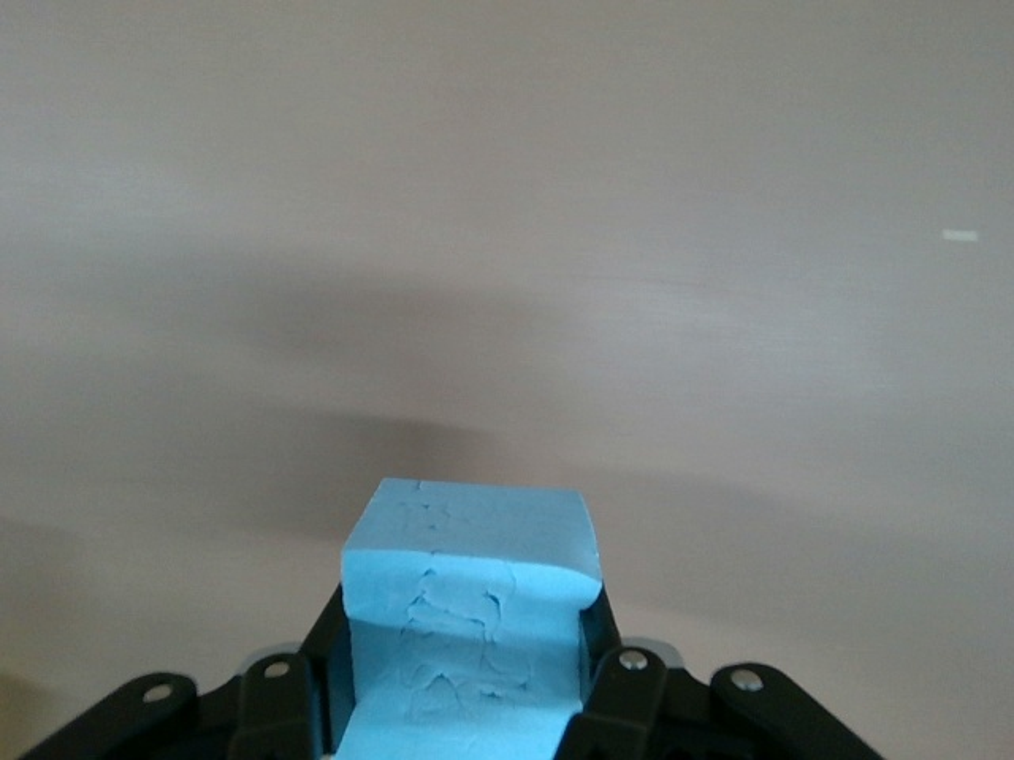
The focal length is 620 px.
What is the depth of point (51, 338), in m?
0.295
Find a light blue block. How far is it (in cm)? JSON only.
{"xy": [469, 581], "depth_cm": 13.3}
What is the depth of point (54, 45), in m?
0.281
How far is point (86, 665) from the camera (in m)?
0.312
